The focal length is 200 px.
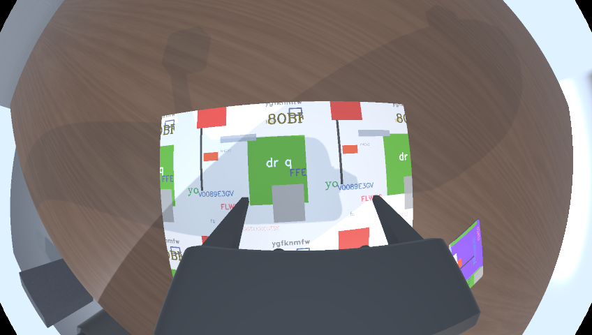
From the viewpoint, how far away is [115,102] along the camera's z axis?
143 mm

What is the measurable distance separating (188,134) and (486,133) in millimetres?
309

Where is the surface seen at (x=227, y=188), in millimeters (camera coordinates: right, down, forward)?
(-51, 16, 144)

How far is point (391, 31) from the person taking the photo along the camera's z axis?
160 millimetres

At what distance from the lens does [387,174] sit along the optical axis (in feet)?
0.491

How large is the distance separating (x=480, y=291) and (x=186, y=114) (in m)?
0.388

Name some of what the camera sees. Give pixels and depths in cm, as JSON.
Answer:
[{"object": "card", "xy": [469, 253], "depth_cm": 14.9}]

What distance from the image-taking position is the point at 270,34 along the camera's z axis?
0.153 m

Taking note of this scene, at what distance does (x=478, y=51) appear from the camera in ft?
0.551

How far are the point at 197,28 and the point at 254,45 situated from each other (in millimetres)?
69

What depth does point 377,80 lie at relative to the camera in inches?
6.09

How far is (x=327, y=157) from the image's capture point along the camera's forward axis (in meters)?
0.148

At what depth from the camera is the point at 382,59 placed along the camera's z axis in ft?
0.514

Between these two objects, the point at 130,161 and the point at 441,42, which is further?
the point at 441,42

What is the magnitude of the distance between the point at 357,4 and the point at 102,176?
32.1 cm

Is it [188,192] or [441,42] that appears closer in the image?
[188,192]

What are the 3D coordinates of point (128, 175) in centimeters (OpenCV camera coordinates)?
(-15.2, 0.7, 14.0)
